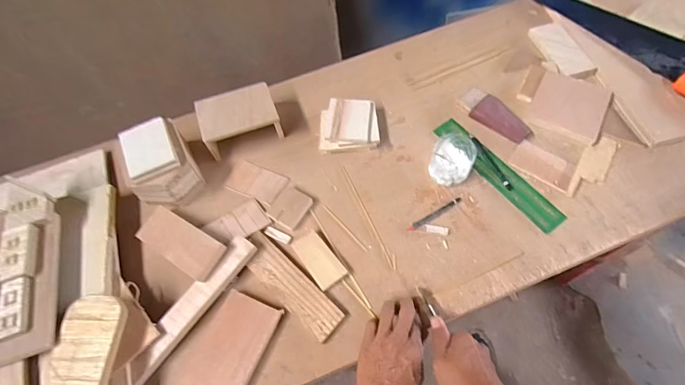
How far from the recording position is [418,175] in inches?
25.70

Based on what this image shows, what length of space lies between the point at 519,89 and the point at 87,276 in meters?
0.774

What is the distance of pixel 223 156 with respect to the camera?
2.263ft

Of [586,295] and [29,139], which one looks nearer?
[29,139]

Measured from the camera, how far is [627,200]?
24.01 inches

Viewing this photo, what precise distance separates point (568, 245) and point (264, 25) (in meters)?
0.805

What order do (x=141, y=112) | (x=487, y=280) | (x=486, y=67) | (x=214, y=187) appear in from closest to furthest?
(x=487, y=280) → (x=214, y=187) → (x=486, y=67) → (x=141, y=112)

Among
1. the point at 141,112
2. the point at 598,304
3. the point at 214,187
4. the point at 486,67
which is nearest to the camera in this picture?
the point at 214,187

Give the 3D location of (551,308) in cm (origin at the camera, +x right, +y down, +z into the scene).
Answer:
(69.1, 38.5, 127.6)

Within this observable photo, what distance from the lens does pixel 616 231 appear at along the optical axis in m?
0.593

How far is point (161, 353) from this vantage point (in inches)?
20.52

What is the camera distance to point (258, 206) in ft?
2.085

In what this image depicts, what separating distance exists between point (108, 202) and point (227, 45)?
504 mm

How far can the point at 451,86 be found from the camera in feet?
2.401

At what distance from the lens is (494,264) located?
1.898 feet

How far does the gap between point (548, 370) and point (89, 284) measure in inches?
50.67

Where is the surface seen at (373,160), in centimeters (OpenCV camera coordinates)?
(5.3, -5.6, 67.2)

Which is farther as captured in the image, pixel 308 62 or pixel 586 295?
pixel 586 295

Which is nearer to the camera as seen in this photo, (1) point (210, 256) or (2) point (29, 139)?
(1) point (210, 256)

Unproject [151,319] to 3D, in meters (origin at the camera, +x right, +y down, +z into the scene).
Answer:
(-0.268, 0.179, 0.539)

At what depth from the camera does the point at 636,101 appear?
670 millimetres

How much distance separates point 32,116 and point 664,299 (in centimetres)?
188.4

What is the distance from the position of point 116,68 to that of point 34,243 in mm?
509
